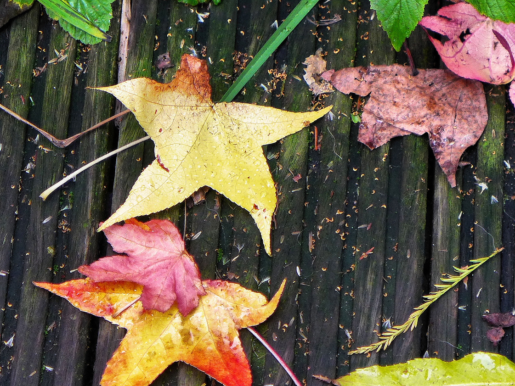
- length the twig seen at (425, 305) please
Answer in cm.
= 9.5
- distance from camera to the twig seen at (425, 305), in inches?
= 12.3
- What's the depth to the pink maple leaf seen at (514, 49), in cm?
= 31.1
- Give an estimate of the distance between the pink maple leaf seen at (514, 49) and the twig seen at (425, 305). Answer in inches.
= 5.5
